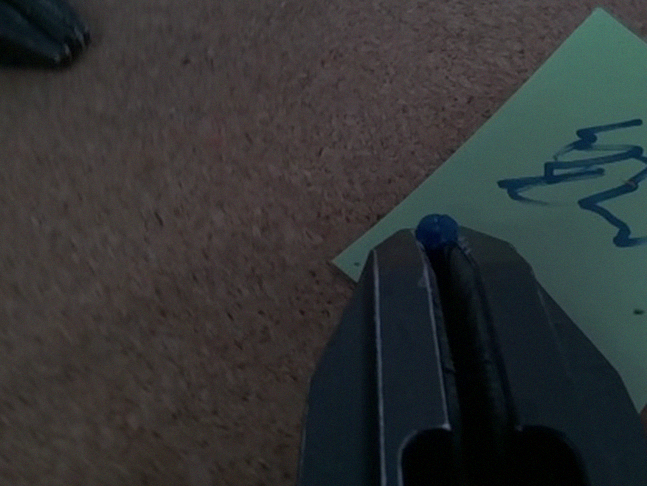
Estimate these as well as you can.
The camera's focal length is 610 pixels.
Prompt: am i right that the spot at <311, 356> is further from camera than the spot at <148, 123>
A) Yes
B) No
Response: B

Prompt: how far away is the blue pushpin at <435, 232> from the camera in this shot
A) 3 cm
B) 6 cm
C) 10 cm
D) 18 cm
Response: C

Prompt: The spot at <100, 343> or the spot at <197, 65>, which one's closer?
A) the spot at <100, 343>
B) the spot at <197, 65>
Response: A

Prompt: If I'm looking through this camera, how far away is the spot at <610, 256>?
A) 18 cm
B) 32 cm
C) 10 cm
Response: C

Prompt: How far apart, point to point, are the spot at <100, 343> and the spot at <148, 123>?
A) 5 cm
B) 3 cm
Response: A

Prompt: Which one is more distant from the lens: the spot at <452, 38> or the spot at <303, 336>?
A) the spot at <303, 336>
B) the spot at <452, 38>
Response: B

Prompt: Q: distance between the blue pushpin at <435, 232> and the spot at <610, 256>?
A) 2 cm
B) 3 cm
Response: B

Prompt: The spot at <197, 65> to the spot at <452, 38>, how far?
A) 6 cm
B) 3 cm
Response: A

